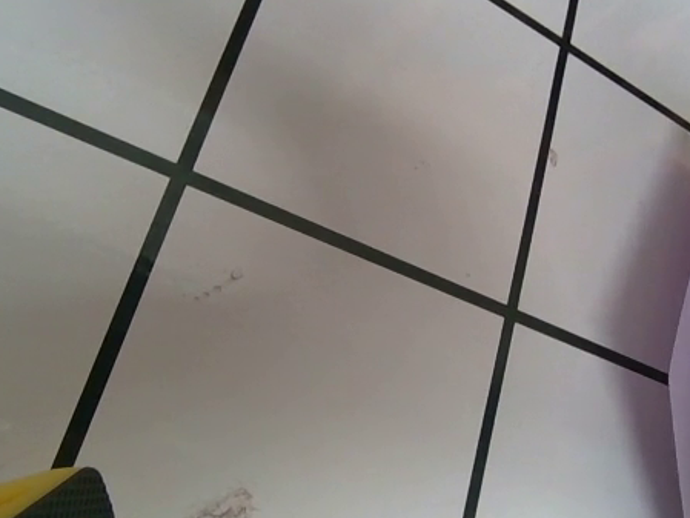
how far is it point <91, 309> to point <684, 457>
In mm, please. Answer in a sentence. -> The distance is about 184 mm.
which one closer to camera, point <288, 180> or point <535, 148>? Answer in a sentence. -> Point <288, 180> is nearer the lens.
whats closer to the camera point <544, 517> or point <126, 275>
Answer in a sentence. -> Point <126, 275> is closest.
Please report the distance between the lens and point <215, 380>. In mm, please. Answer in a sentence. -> It's 142 mm away.
